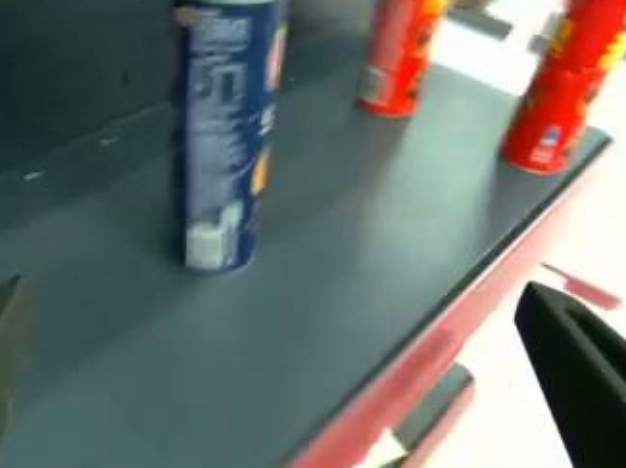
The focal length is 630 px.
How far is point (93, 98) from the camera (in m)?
0.497
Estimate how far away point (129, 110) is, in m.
0.530
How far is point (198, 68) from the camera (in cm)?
37.0
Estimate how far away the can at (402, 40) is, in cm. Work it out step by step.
Real size ≈ 5.4 cm
Endpoints: (374, 34), (428, 47)
Size in the image = √((428 − 374)² + (47 − 34)²) = 56 px
Depth = focal length × real size ÷ size in the image = 630 × 5.4 ÷ 56 = 60.8 cm
